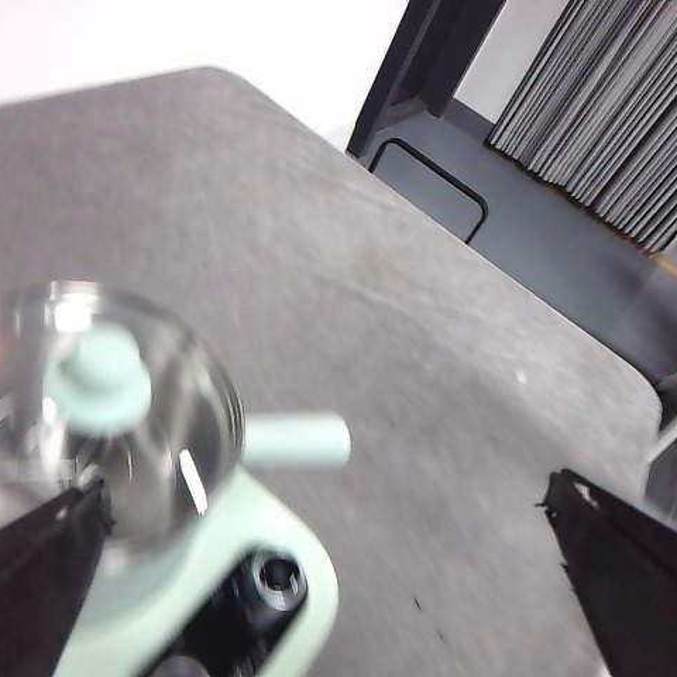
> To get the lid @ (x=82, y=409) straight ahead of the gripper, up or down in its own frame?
down
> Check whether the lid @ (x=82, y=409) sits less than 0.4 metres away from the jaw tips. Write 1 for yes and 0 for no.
1
